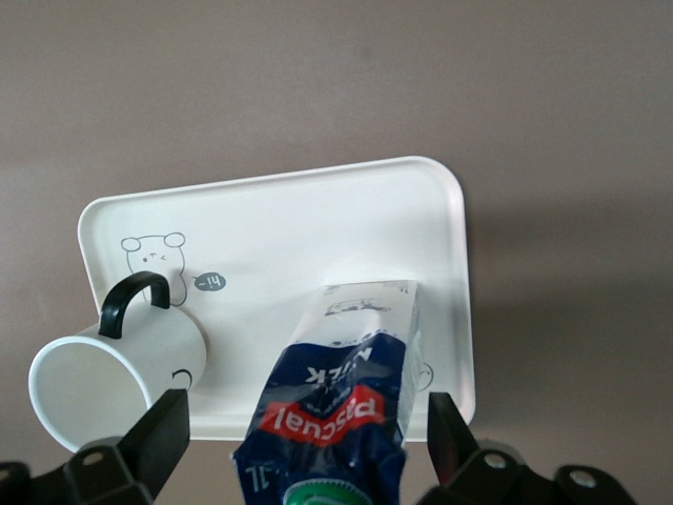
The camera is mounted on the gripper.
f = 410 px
[request] what's the forward distance to the cup from the fingertips along the gripper's axis
(Unit: centimeters)
[reply] 15.7 cm.
[request] Should the arm shift up or down, in the image from its camera, to be aimed at the black loop handle?
[reply] Up.
[request] What side-to-side motion aligns the claw with the cup, in centimeters?
[reply] Left by 18.4 cm.
[request] left shift needed to align gripper with the black loop handle?
[reply] Yes.
